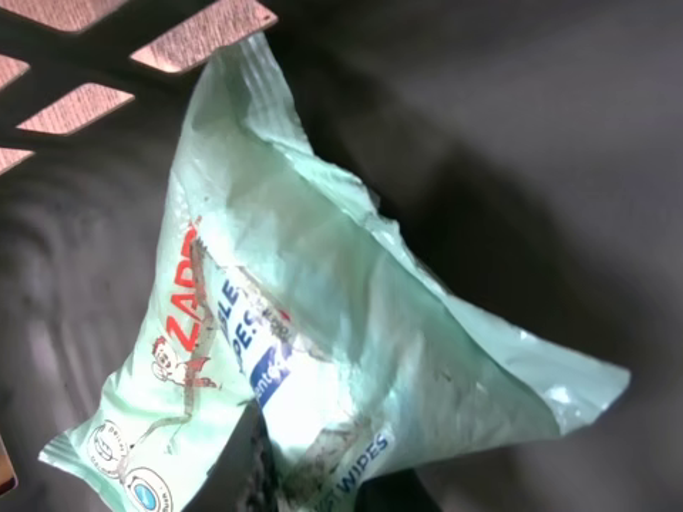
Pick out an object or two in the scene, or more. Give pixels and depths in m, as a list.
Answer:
- mint-green wipes packet [288, 327]: 0.073 m

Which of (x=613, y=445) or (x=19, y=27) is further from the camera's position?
(x=613, y=445)

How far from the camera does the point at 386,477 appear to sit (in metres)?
0.066

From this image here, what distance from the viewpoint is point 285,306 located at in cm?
7.4

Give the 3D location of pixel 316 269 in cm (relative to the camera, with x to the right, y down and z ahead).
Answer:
(-0.4, 0.2, 7.7)

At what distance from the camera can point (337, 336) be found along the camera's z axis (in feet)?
0.239

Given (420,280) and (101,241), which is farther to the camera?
(101,241)

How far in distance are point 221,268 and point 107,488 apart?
0.081 meters

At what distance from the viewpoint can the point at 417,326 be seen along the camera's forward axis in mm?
77

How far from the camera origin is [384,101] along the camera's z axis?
96 mm

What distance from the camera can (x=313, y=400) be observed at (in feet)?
0.236

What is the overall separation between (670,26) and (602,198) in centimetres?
2.9

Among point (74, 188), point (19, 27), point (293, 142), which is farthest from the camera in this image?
point (74, 188)

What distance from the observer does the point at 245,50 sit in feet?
0.288

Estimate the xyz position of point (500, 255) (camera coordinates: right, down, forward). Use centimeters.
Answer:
(3.2, 0.0, 9.4)

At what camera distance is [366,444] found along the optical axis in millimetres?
70

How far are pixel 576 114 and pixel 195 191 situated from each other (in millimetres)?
70

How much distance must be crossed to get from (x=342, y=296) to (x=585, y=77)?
0.058 m
